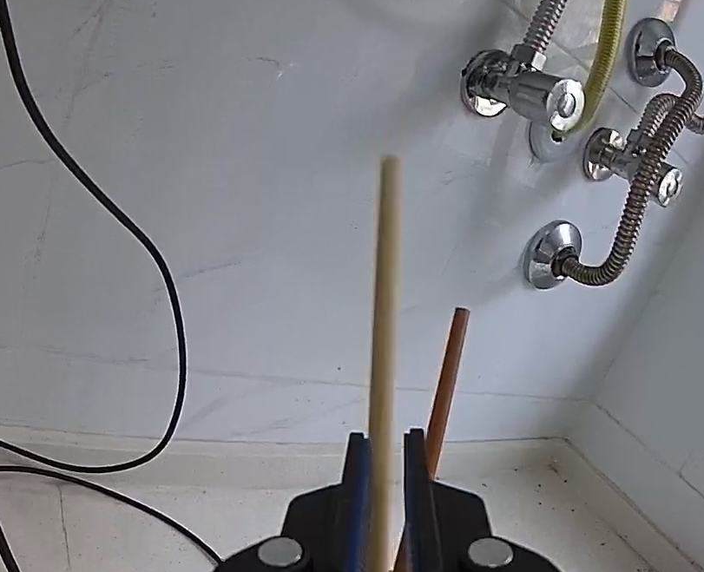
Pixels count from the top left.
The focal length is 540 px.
depth of the point at (207, 253) (centimetres) ... 31
less depth (the point at (505, 464) vs the point at (562, 193)) ... point at (562, 193)
the point at (258, 207) distance from viewpoint (centimetres) ... 31
straight-line distance the point at (505, 464) to the point at (493, 436) (centimetres) ... 5
depth of the point at (493, 436) (centimetres) ... 54
the point at (208, 315) z-depth (centimetres) ... 33
lens-to-point at (204, 304) distance (centimetres) ... 33
